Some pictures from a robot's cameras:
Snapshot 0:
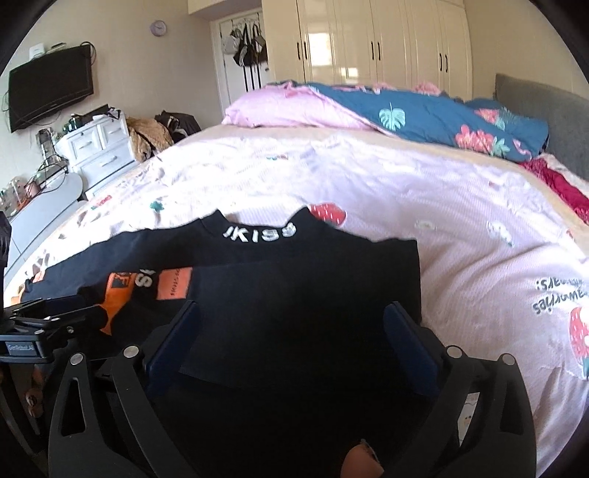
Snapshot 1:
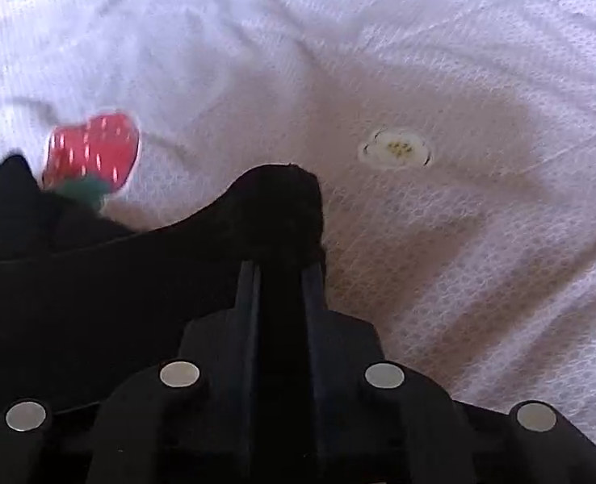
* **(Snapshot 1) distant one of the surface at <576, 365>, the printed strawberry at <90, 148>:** The printed strawberry at <90, 148>
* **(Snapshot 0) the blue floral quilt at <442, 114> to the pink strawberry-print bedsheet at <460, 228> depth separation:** 369 mm
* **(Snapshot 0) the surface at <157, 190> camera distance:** 448 mm
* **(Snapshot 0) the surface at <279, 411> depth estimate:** 119 mm
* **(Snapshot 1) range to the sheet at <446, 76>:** 244 mm
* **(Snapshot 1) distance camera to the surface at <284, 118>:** 236 mm
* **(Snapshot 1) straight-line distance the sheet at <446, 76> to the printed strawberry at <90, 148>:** 188 mm
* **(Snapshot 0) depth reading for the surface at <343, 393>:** 124 mm
